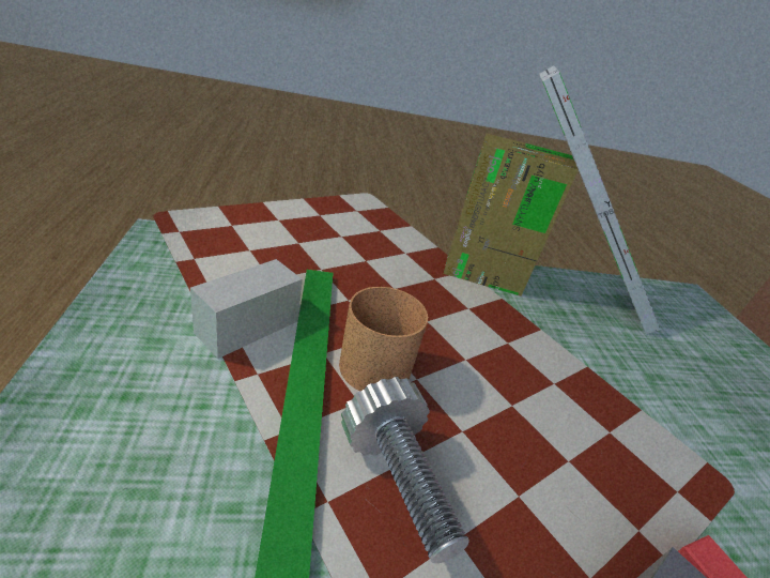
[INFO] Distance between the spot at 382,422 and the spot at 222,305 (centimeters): 12.4
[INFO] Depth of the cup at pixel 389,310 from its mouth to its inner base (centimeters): 4.3
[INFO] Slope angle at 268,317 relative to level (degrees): 90
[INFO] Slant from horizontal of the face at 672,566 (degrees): 0
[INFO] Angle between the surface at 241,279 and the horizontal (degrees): 0
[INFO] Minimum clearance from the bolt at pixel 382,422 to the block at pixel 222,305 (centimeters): 9.7
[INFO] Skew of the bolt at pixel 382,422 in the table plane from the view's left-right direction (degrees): 67
